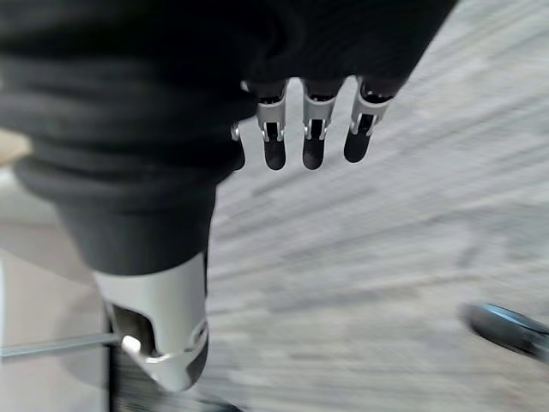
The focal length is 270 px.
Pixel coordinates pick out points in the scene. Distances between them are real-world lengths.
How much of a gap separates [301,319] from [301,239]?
0.709 feet

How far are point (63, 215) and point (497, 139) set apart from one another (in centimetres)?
69.9

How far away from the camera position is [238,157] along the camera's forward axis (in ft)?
0.235

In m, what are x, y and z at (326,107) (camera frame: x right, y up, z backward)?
(0.036, 0.062, -0.153)

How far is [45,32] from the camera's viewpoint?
0.036 metres

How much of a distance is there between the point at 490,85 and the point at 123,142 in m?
0.735

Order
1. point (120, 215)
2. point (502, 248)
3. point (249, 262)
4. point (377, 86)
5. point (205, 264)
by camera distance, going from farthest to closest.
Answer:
point (249, 262) → point (502, 248) → point (377, 86) → point (205, 264) → point (120, 215)

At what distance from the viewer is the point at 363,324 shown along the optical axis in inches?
24.90

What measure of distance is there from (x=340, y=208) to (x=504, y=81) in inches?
15.90

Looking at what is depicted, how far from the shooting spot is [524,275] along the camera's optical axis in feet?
1.554

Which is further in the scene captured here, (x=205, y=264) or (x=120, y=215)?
(x=205, y=264)

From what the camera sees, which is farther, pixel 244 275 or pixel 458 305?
pixel 244 275

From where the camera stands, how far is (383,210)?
634 millimetres

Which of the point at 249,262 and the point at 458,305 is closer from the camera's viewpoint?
the point at 458,305

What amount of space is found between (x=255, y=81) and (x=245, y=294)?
0.848 m

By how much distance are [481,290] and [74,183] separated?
658 mm

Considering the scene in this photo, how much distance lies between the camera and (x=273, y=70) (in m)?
0.059

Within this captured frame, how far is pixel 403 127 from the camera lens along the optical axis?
0.629m

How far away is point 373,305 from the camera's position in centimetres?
62.3

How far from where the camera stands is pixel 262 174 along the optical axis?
88.2 cm

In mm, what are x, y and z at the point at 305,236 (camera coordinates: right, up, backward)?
(122, -51, -753)

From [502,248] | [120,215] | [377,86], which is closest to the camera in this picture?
[120,215]

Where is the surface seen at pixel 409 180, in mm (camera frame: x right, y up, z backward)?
(331, 84, -608)
